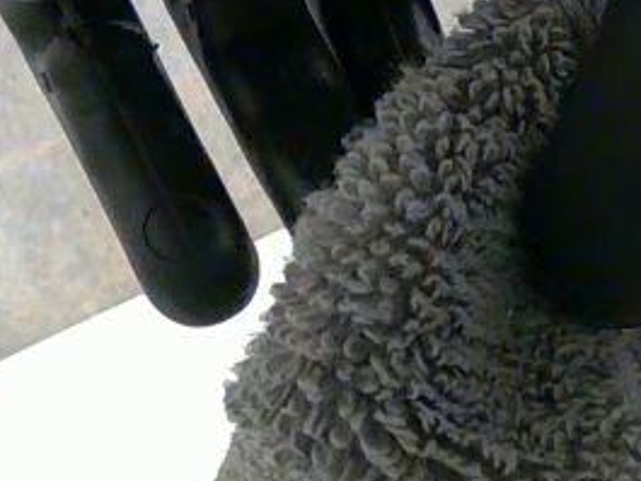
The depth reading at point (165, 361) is 56.3 cm.
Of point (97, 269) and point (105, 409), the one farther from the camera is point (97, 269).
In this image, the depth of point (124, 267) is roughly 69.0 cm.
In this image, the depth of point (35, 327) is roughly 69.5 cm.
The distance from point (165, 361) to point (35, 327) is 17.1 cm.
